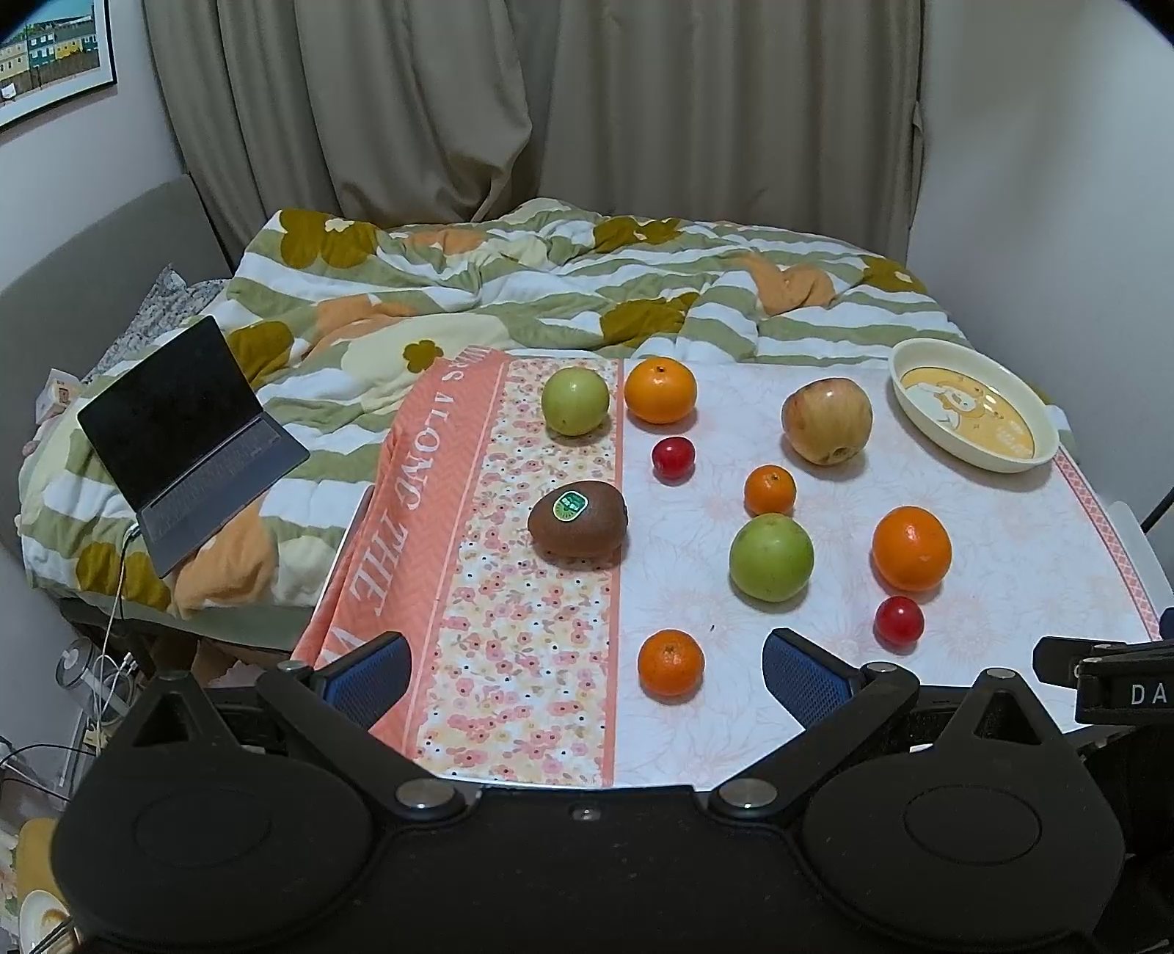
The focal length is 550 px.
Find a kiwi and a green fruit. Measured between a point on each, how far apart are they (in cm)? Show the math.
Kiwi: at (580, 518), depth ≈ 33.5 cm
Green fruit: at (772, 555), depth ≈ 30.9 cm
Gap across the image ≈ 11.4 cm
Depth gap = 33.5 - 30.9 = 2.6 cm
Distance = √(gap across the image² + depth gap²) = √(11.4² + 2.6²) = 11.7 cm
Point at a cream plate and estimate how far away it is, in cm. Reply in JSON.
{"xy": [960, 395], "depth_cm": 47.5}
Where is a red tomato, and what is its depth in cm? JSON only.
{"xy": [899, 624], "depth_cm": 29.0}
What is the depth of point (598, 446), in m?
0.436
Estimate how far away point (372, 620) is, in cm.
30.8
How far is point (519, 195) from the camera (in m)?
1.365
